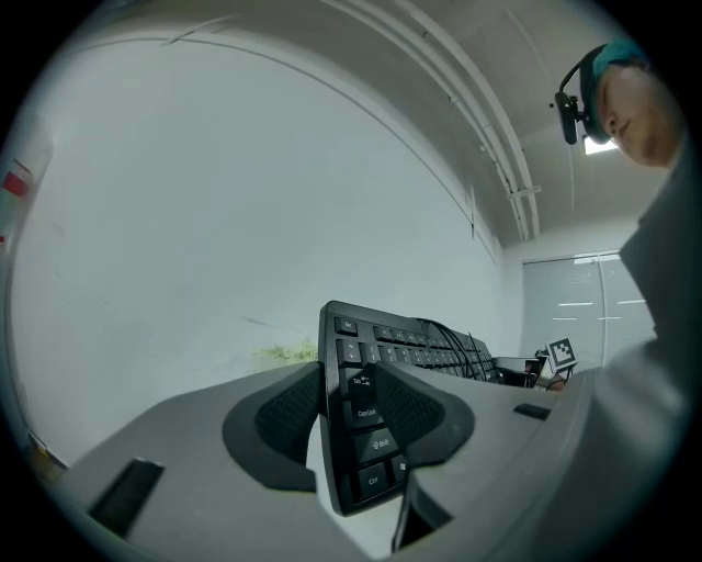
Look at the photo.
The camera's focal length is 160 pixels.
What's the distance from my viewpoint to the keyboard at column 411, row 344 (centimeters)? around 14.1 centimeters
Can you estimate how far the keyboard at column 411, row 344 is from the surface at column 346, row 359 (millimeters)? around 66 millimeters
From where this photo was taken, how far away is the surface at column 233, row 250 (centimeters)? around 36.8 centimeters
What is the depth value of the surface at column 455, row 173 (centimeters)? around 127.9 centimeters
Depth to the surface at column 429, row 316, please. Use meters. around 0.784 meters
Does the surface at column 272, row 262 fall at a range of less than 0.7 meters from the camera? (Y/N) Y
